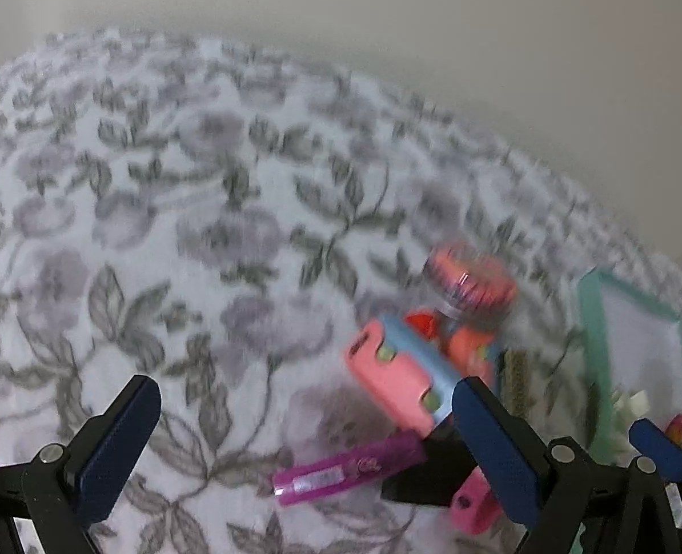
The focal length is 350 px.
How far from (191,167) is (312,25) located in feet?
0.852

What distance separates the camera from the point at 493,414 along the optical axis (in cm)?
8.7

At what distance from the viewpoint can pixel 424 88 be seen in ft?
1.253

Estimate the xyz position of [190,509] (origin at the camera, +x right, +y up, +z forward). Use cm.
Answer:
(-7.6, -12.4, 14.3)

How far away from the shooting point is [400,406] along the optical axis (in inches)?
6.82

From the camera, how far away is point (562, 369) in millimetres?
243

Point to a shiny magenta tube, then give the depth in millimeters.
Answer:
(346, 470), 155 millimeters

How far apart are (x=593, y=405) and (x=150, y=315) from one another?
342mm

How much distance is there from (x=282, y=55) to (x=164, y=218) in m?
0.285

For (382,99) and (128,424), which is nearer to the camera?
(128,424)

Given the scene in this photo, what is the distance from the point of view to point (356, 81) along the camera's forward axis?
1.200 ft

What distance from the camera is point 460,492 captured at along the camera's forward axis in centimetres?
14.5

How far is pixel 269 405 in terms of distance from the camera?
184 mm

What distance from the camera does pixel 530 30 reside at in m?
0.279

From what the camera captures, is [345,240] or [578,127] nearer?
[345,240]

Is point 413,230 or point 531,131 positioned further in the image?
point 531,131

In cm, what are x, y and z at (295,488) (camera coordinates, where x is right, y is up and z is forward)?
(-2.1, -10.7, 15.4)

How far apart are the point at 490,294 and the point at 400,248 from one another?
0.080 meters
